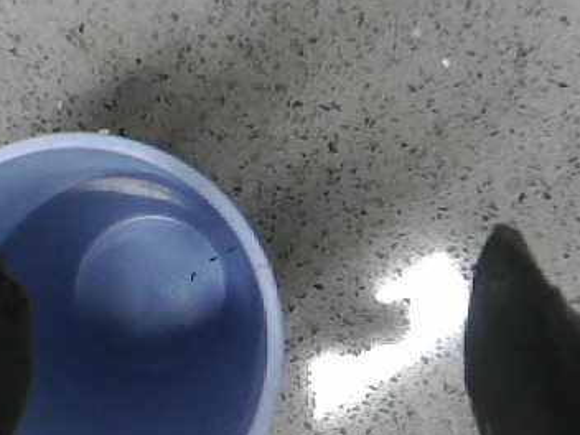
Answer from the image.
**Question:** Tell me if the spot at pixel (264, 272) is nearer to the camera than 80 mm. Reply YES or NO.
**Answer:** NO.

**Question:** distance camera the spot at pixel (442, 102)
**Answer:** Approximately 259 mm.

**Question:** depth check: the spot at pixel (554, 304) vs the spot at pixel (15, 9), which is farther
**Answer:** The spot at pixel (15, 9).

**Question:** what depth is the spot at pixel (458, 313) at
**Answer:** Approximately 258 mm.

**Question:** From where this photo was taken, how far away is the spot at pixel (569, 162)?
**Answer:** Approximately 260 mm.

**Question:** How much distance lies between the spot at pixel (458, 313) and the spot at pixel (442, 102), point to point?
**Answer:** Approximately 67 mm.

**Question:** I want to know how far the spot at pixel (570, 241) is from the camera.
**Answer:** Approximately 259 mm.

